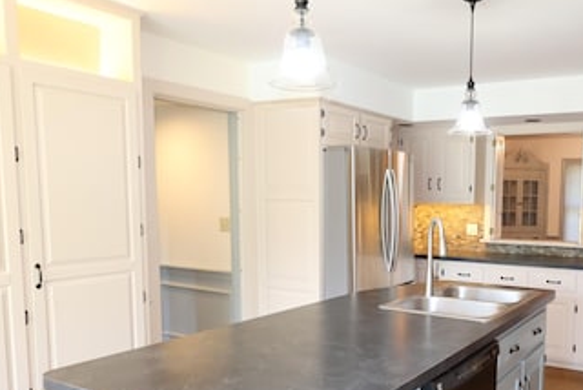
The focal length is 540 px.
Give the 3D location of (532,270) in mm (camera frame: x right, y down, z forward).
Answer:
(2006, 622, 4216)

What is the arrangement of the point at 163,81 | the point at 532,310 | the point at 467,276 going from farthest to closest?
the point at 467,276 > the point at 163,81 > the point at 532,310

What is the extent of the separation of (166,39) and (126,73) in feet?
1.90

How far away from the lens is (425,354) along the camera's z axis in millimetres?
1690

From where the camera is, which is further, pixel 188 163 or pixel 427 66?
pixel 188 163

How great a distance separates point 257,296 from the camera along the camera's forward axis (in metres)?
4.30

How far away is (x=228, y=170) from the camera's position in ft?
14.7

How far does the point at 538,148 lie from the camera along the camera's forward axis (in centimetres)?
647

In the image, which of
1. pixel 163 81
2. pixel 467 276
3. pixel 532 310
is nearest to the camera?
pixel 532 310

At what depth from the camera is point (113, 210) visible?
124 inches

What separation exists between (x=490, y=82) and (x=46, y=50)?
3126 millimetres

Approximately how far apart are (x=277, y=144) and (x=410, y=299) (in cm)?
189

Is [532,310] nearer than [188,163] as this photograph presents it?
Yes

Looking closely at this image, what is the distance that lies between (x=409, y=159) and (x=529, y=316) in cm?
240

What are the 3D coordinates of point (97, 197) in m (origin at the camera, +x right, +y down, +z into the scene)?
(-0.96, 0.03, 3.09)

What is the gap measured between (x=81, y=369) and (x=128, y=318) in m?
1.53

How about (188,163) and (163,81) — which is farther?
(188,163)

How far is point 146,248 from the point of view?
3.32 meters

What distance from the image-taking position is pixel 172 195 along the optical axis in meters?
5.02

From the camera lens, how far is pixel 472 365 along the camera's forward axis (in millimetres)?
1791

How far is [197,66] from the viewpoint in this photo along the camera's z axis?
392 cm

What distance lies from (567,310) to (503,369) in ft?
7.63

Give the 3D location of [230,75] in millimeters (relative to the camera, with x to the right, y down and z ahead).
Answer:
(-391, -826, 4139)
